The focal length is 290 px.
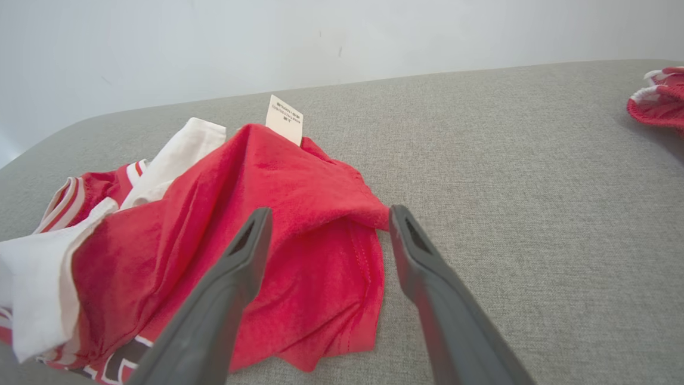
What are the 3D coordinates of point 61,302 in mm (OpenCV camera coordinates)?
(-135, 53, 131)

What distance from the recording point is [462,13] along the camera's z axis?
0.508 metres

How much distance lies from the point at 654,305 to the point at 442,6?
528mm

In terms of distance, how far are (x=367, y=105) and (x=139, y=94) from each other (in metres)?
0.655

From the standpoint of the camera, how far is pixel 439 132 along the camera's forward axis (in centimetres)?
26.6

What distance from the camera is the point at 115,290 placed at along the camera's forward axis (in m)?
0.159

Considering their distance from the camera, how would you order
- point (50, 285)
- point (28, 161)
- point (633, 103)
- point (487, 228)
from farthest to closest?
1. point (28, 161)
2. point (633, 103)
3. point (487, 228)
4. point (50, 285)

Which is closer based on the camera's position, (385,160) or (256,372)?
(256,372)

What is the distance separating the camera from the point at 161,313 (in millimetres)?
158

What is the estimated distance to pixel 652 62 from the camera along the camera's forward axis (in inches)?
13.82

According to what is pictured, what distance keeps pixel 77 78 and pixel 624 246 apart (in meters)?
1.033

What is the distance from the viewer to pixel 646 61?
14.02 inches

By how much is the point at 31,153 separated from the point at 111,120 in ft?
0.427

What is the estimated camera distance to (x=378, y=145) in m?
0.264

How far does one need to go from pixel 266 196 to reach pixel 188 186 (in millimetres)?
42

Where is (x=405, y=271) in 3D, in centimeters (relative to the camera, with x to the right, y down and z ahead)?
(1.9, 2.4, 8.7)

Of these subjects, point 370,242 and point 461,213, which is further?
point 461,213

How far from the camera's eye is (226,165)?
0.529ft

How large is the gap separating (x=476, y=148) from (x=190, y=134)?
0.250 meters

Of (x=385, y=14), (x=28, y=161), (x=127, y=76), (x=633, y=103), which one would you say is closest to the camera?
(x=633, y=103)

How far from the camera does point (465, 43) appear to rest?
21.07 inches

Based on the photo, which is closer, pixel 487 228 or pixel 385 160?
pixel 487 228

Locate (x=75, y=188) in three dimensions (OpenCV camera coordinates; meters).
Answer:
(-0.232, -0.003, 0.245)
